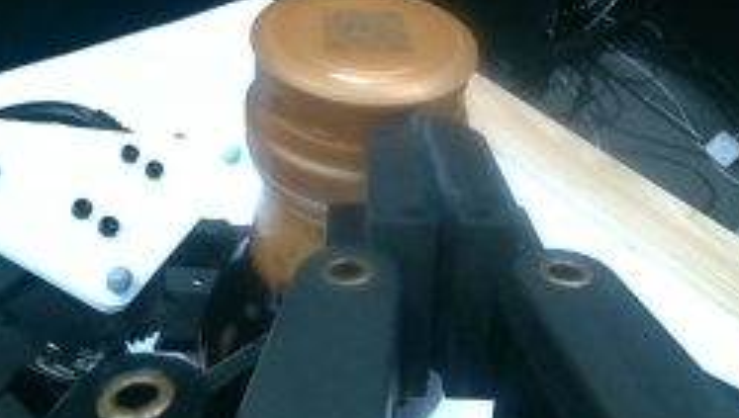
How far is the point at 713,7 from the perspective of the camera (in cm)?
165.3

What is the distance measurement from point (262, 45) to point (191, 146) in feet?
0.196

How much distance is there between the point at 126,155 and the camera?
152mm

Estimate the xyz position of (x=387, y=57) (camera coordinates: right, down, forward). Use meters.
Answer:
(0.003, -0.024, 0.100)

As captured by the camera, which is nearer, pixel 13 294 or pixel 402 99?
pixel 402 99

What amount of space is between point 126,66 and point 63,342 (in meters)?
0.384

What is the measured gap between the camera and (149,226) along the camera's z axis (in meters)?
0.148

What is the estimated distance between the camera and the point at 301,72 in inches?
4.12

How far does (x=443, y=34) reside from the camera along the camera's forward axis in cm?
11.6

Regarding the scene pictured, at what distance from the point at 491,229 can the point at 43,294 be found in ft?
0.401

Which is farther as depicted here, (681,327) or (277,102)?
(681,327)

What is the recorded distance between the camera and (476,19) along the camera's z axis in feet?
4.842

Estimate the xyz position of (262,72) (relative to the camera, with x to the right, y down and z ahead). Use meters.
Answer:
(-0.018, -0.024, 0.110)

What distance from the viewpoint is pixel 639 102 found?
5.833 ft

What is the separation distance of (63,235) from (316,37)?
0.070 metres

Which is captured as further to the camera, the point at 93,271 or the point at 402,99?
the point at 93,271

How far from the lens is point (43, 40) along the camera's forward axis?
41.01 inches

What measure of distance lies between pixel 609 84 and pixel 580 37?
163 mm

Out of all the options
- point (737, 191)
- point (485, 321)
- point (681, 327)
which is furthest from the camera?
point (737, 191)

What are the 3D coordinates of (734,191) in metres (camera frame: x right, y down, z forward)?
(0.881, -0.045, 1.555)

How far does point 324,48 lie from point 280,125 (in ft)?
0.050

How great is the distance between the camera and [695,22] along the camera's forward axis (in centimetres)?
171.9

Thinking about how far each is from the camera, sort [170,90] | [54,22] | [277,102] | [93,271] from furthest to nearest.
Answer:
[54,22] > [170,90] > [93,271] > [277,102]
